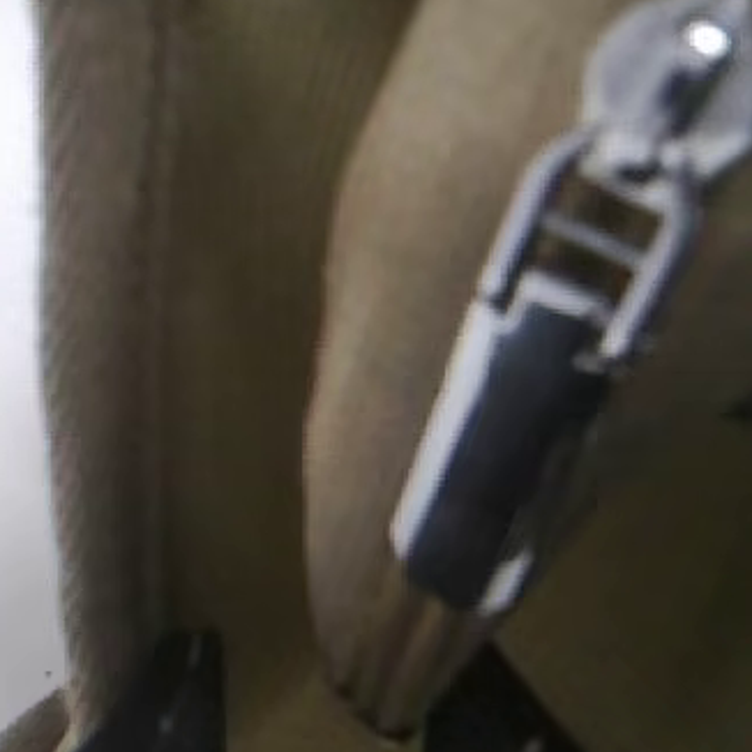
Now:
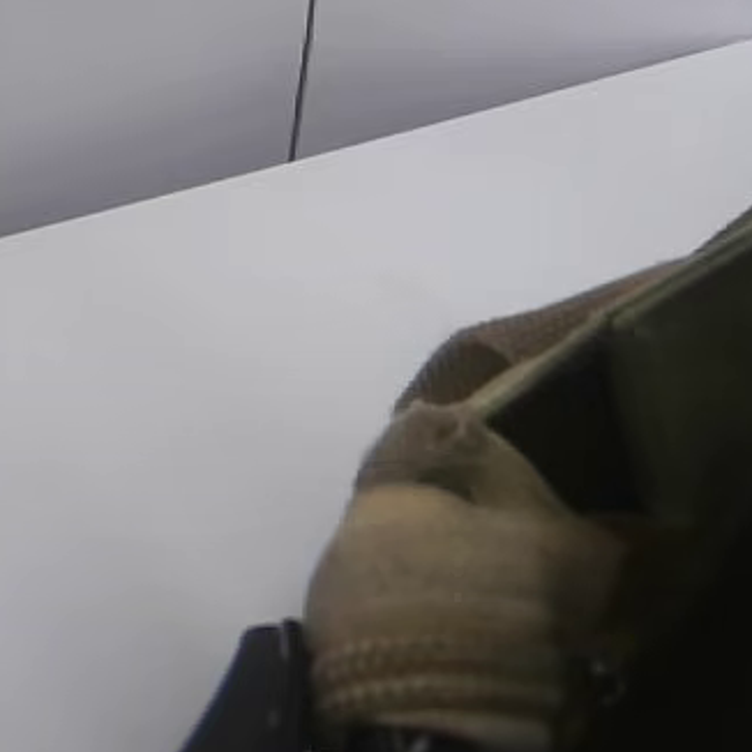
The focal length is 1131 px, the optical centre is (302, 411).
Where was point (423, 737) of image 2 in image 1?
on the gripper
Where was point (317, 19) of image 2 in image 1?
out of view
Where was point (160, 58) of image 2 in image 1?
out of view
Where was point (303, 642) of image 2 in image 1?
on the gripper
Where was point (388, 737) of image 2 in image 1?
on the gripper
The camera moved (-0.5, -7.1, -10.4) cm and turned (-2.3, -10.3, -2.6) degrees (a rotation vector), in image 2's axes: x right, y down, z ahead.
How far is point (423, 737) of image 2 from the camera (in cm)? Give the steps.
Same point in image 1: it moves with the camera, so can't triangulate
Estimated depth ≈ 9.3 cm
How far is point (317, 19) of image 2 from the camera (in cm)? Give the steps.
Same point in image 1: out of view, so can't triangulate
Estimated depth ≈ 57.2 cm
